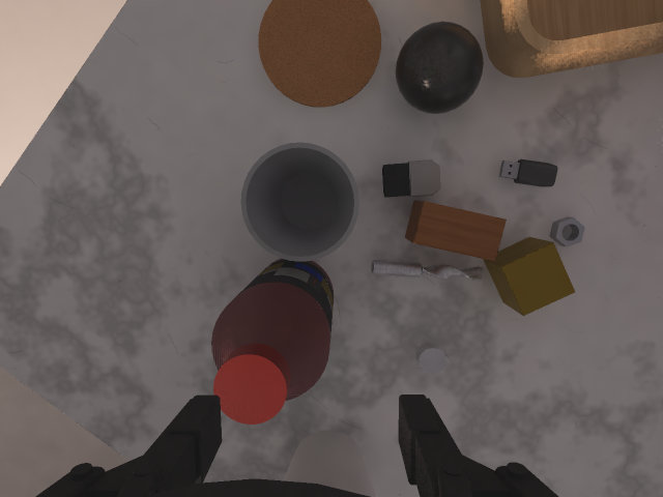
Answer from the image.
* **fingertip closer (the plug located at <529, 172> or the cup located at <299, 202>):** The cup.
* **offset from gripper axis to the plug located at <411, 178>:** Right: 6.3 cm and up: 8.6 cm.
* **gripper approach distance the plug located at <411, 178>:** 17.5 cm.
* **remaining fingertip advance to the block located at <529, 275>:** 15.3 cm.
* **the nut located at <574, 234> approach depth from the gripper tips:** 18.7 cm.
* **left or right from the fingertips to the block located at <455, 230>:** Right.
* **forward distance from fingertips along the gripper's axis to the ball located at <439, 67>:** 13.7 cm.
